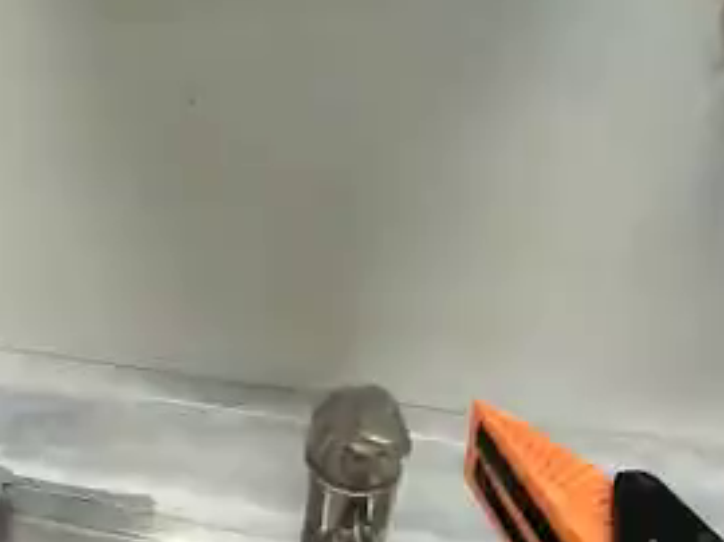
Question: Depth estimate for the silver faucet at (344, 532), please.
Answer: 0.317m

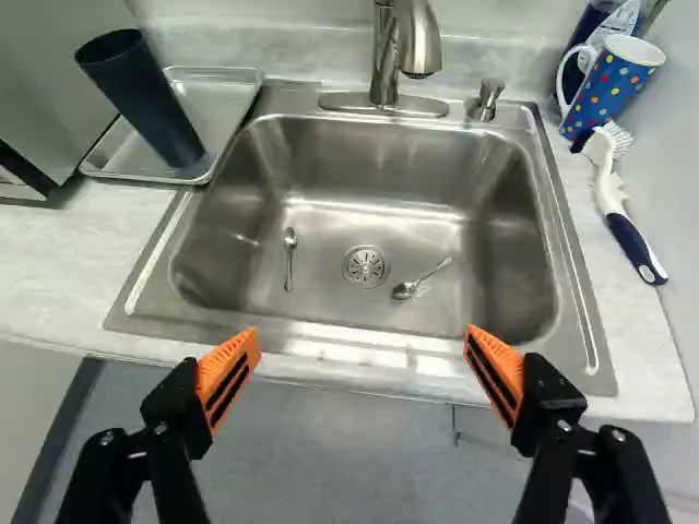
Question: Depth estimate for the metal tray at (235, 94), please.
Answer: 0.522m

